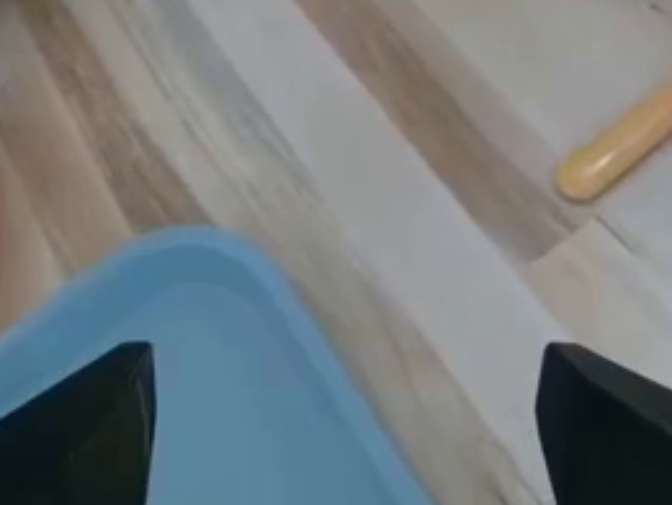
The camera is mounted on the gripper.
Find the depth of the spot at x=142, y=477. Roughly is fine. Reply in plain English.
From the look of it, the spot at x=142, y=477 is 10 centimeters from the camera.
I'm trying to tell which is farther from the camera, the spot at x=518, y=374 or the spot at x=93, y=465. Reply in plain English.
Between the spot at x=518, y=374 and the spot at x=93, y=465, the one lying at greater depth is the spot at x=518, y=374.
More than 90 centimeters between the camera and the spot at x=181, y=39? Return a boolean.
false
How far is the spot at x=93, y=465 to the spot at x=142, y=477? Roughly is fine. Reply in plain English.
Straight-line distance, the spot at x=93, y=465 to the spot at x=142, y=477: 2 centimeters.
